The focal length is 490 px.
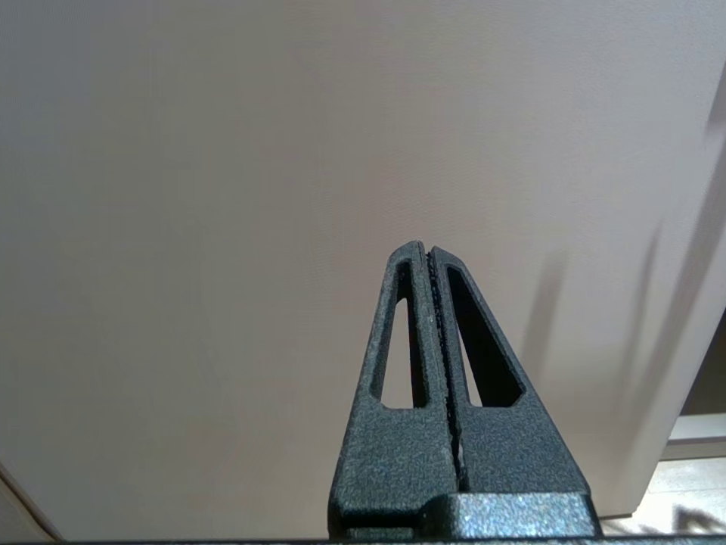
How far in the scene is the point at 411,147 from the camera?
453 millimetres

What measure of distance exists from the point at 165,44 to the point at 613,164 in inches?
16.29

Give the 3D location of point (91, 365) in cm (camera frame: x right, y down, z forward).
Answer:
(-32.1, 11.0, 58.8)

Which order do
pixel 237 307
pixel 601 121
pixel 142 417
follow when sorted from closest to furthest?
pixel 601 121, pixel 237 307, pixel 142 417

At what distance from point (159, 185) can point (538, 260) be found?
1.283 feet

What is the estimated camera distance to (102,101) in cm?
42.4

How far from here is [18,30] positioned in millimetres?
395

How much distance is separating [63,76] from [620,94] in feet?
1.563

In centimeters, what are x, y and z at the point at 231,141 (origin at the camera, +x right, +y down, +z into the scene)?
(-11.7, -11.7, 44.6)

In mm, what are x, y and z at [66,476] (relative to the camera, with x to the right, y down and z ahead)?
(-423, 291, 706)

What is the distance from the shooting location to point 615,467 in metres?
0.745

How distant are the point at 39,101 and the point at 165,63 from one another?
11.6 cm

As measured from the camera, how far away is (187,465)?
27.51 inches

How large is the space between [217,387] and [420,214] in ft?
1.101

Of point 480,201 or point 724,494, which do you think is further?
point 724,494

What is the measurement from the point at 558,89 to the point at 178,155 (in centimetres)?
34.4

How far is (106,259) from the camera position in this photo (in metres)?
0.509

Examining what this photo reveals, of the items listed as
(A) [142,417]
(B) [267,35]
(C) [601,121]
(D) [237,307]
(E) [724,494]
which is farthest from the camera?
(E) [724,494]

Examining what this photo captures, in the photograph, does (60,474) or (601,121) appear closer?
(601,121)

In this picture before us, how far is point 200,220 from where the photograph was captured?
19.19 inches

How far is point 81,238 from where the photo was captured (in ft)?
1.624

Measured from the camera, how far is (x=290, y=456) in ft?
2.282

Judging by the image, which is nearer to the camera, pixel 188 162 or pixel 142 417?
pixel 188 162
